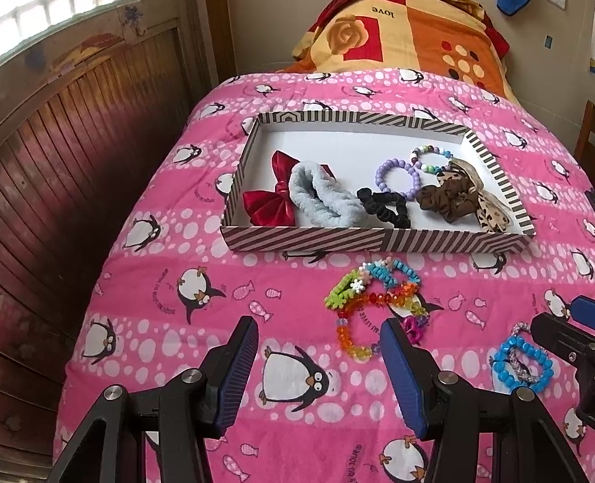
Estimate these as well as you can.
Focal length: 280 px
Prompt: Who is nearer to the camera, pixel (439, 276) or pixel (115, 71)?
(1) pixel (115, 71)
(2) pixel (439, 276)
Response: (2)

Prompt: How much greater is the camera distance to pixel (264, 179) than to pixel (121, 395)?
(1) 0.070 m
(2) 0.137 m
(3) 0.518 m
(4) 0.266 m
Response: (4)

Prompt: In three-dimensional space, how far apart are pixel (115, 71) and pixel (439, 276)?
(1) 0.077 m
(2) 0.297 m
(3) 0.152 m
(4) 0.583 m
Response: (4)

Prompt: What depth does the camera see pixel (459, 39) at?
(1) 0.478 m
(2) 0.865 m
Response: (1)

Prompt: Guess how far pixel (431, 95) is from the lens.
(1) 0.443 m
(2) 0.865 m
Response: (1)

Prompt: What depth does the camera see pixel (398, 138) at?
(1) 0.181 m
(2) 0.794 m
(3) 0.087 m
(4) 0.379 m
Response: (4)

